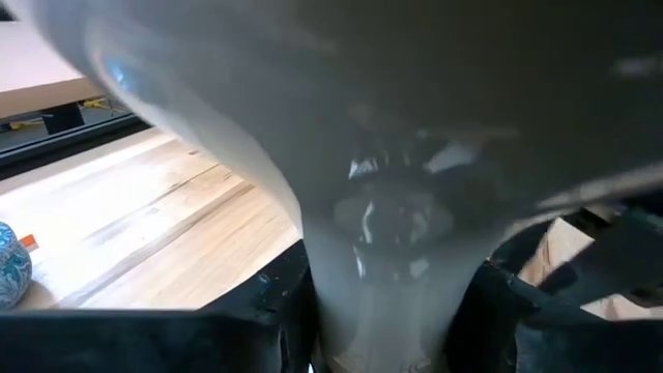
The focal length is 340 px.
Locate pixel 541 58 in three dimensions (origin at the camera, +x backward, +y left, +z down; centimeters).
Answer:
(-4.3, -2.7, -1.7)

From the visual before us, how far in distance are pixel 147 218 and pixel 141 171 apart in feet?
0.265

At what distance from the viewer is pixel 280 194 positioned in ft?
0.207

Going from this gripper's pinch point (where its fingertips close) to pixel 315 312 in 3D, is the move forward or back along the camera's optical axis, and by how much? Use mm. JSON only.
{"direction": "back", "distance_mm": 26}

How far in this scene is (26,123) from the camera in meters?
0.351

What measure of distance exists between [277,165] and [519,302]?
51mm

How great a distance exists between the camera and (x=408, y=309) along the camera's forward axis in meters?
0.069

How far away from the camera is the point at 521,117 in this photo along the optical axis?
1.86 inches

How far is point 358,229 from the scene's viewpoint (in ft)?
0.203

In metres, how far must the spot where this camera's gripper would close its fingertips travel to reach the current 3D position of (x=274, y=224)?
0.152

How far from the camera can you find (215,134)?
57 mm

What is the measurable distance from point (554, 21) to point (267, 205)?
24.7 cm

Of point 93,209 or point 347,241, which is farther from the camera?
point 93,209

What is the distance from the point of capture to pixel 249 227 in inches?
9.69

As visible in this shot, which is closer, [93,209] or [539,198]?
[539,198]

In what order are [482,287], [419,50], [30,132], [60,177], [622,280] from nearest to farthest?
1. [419,50]
2. [482,287]
3. [622,280]
4. [60,177]
5. [30,132]

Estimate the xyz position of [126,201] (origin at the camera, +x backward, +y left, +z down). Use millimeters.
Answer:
(-269, 168, 9)

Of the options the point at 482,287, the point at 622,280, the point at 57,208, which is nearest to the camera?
the point at 482,287

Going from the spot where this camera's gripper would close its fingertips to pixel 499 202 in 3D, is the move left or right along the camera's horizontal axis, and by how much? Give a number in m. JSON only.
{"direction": "right", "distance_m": 0.018}

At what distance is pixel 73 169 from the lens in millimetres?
310

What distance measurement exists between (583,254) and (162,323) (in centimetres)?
13.3

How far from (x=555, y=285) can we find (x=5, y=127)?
0.480 metres

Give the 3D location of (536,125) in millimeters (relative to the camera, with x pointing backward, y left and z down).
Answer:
(-48, -29, -9)

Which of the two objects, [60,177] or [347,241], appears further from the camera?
[60,177]

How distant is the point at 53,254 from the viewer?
215 mm

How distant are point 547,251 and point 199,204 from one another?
10.48 inches

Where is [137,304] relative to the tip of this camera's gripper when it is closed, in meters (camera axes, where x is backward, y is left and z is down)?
(-0.076, 0.120, 0.044)
